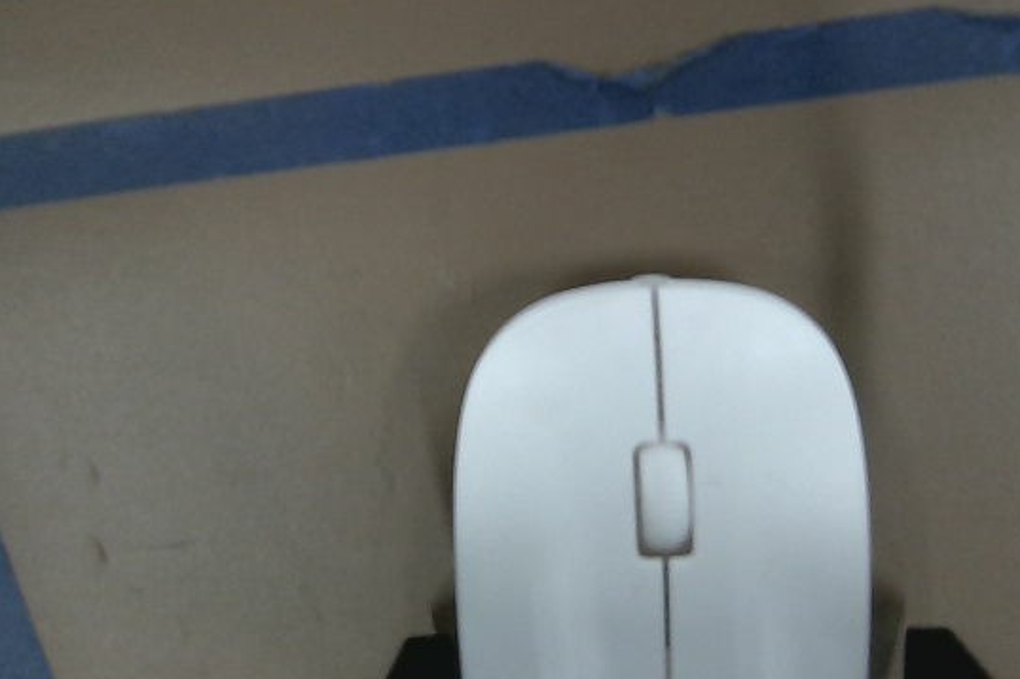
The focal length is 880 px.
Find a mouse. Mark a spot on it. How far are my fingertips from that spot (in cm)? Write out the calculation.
Where the fingertips would meet: at (675, 668), depth ≈ 16.0 cm
Mouse: at (662, 501), depth ≈ 12.4 cm
Ahead = object depth - fingertip depth = 12.4 - 16.0 = -3.6 cm
Right of the fingertips ≈ -0.4 cm
Down from the fingertips ≈ -3.7 cm
Distance = √(ahead² + right² + down²) = √((-3.6)² + (-0.4)² + (-3.7)²) = 5.2 cm
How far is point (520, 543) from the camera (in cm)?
12.5
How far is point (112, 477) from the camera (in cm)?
13.8
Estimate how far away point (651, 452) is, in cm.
12.3
